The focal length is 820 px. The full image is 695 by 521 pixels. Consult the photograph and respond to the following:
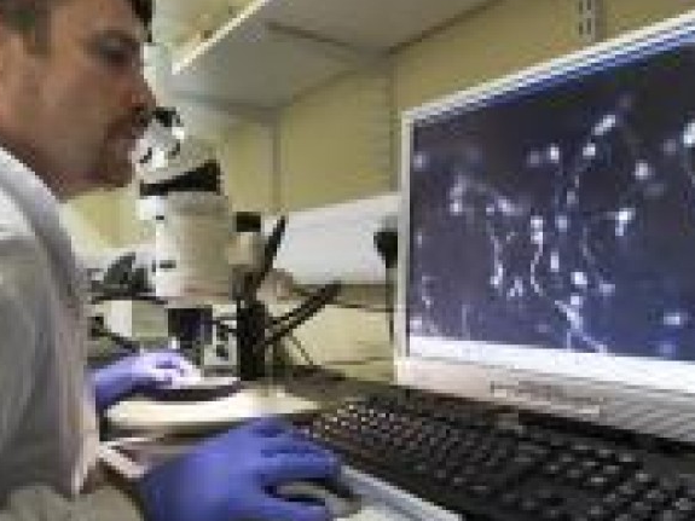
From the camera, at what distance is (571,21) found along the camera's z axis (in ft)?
4.33

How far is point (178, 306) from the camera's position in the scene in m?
1.39

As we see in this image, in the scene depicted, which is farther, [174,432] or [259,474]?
[174,432]

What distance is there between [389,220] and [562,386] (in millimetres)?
646

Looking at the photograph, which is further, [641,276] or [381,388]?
[381,388]

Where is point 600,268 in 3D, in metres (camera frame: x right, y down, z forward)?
(0.23, 0.01, 0.79)

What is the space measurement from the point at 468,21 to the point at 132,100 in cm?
75

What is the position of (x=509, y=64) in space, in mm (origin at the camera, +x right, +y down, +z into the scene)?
(274, -336, 1443)

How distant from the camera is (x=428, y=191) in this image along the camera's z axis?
1.05 metres

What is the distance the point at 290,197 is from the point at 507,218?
1254mm

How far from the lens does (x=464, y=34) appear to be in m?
1.54

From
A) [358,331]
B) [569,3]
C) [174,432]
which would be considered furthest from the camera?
[358,331]

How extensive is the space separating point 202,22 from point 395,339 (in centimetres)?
167

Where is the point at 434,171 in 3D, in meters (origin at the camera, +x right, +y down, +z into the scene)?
(0.11, -0.11, 1.04)

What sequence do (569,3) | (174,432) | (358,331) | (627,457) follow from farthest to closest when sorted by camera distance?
(358,331)
(569,3)
(174,432)
(627,457)

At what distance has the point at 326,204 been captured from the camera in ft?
6.34

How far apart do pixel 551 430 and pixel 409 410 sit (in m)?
0.15

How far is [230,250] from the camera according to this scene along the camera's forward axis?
135 centimetres

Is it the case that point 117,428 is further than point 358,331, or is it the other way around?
point 358,331

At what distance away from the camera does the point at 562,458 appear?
2.22 feet

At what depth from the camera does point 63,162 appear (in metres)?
0.96

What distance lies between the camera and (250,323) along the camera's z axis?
1.44 m

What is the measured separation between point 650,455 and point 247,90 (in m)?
1.60
